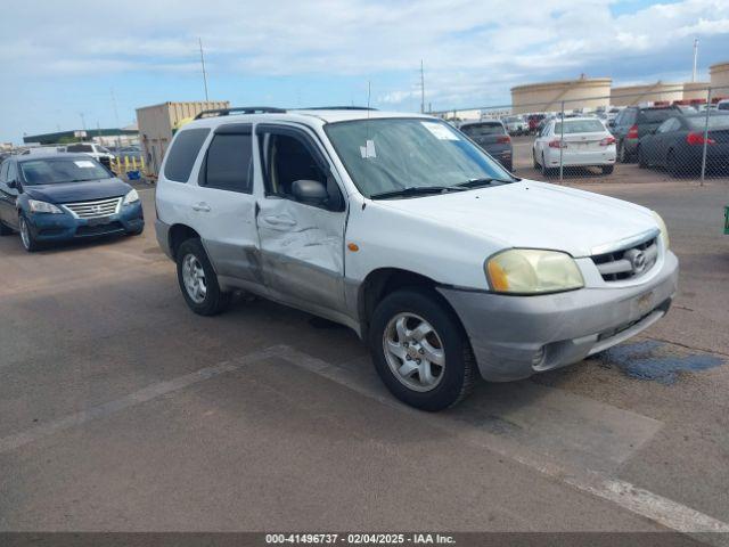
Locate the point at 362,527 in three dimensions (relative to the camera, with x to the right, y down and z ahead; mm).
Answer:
(-8, 1195, 2953)

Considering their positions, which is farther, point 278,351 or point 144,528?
point 278,351

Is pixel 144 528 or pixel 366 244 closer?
pixel 144 528

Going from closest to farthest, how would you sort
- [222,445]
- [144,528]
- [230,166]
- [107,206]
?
1. [144,528]
2. [222,445]
3. [230,166]
4. [107,206]

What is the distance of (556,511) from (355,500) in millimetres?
974

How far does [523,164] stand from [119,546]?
71.6 ft

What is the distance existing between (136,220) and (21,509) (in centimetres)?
878

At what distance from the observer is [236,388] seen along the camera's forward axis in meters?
4.62

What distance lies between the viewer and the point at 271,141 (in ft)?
16.8

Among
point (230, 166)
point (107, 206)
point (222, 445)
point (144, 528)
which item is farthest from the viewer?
point (107, 206)

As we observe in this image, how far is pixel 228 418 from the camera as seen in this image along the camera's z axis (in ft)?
13.6

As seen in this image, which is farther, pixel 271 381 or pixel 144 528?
pixel 271 381

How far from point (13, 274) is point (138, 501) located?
7375 mm

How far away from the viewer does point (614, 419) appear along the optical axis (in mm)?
3846

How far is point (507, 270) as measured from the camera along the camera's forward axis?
344 centimetres

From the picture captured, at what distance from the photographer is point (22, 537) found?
3.02m

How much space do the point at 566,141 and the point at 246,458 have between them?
46.2ft

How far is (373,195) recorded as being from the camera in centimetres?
429

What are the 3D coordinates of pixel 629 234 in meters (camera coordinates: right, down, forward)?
(1.64, -0.24, 3.89)

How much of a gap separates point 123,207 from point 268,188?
702 centimetres

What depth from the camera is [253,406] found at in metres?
4.29

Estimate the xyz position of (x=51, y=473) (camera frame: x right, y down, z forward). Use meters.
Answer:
(-1.79, 1.14, 3.58)

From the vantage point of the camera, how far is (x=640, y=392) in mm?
4180
